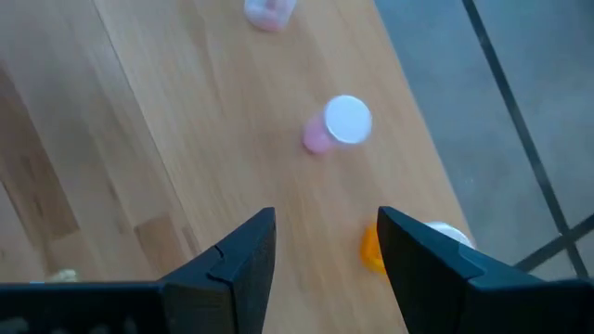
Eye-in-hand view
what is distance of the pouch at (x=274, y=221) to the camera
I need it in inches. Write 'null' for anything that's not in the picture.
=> null
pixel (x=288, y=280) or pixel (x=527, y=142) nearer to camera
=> Pixel (x=288, y=280)
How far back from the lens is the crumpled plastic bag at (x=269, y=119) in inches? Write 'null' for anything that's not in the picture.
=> null
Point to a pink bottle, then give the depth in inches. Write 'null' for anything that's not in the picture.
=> (x=339, y=124), 6.3 inches
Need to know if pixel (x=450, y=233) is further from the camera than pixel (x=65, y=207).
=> No
